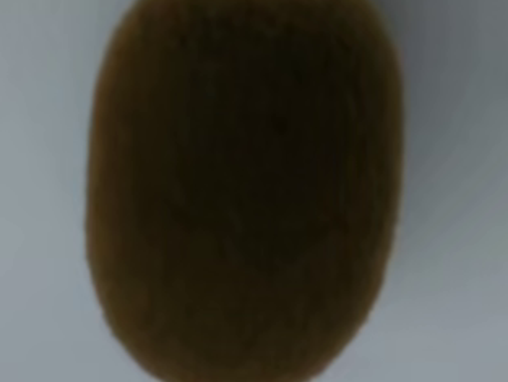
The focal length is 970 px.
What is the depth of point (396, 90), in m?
0.176
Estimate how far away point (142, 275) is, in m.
0.158
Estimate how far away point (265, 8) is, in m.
0.153
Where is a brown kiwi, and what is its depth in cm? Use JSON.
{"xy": [244, 168], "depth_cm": 15.0}
